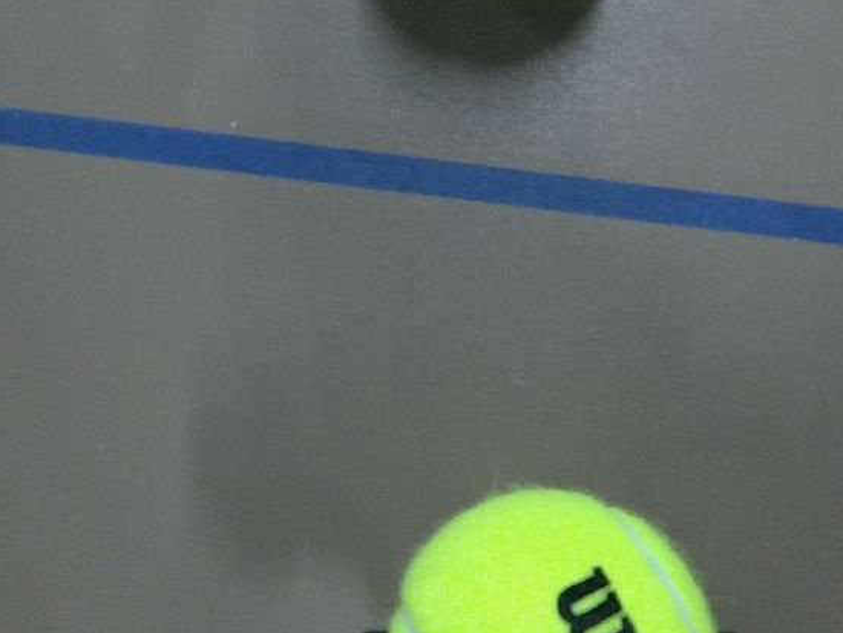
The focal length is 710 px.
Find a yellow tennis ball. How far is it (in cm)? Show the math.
Location: (537, 566)
Edge pixels: (408, 567), (687, 567)
Size in the image = 687 − 408 = 279 px
Real size ≈ 5.3 cm
Depth = focal length × real size ÷ size in the image = 710 × 5.3 ÷ 279 = 13.5 cm
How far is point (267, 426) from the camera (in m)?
0.18
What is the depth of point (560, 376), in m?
0.19
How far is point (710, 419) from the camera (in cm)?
18.6
